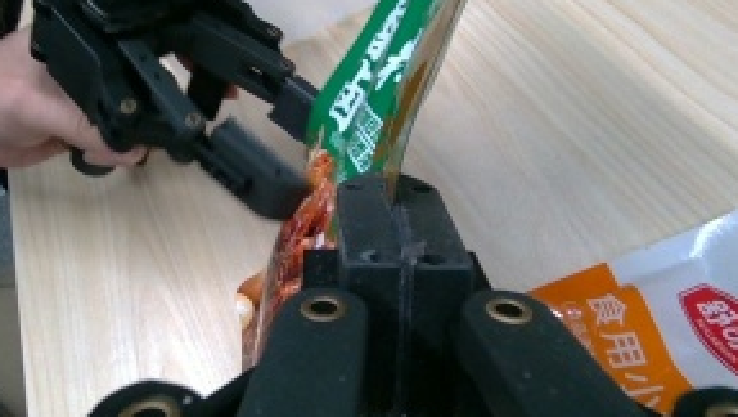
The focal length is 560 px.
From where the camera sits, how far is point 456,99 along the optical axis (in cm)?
31.1

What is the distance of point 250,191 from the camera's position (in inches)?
7.90

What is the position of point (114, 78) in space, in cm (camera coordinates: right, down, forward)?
(-9.1, -4.6, 19.1)

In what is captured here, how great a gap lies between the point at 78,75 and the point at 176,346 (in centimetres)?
13.1

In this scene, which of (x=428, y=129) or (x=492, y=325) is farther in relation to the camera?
(x=428, y=129)

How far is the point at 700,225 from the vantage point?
25.0cm

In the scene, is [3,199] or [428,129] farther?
[3,199]

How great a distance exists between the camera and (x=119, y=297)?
0.279m

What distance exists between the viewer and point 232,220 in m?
0.293

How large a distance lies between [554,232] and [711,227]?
0.062 metres

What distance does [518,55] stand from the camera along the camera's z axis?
1.052ft

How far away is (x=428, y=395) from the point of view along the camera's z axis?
3.14 inches

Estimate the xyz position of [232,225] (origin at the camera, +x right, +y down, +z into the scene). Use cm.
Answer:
(-7.2, 0.9, 29.1)

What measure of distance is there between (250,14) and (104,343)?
0.567 ft

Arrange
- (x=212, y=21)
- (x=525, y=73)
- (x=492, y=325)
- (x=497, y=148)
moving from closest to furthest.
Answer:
(x=492, y=325), (x=212, y=21), (x=497, y=148), (x=525, y=73)

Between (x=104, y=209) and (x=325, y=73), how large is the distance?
0.504ft

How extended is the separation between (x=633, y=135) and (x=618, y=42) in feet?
0.214

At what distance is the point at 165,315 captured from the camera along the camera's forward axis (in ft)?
0.884

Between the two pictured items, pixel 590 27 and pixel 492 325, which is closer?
pixel 492 325

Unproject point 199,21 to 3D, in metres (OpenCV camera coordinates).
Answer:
(-0.074, -0.081, 0.234)

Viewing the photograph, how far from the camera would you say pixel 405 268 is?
0.253ft

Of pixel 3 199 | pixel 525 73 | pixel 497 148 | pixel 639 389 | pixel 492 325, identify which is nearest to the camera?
pixel 492 325

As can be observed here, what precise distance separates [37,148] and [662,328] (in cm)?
29.0
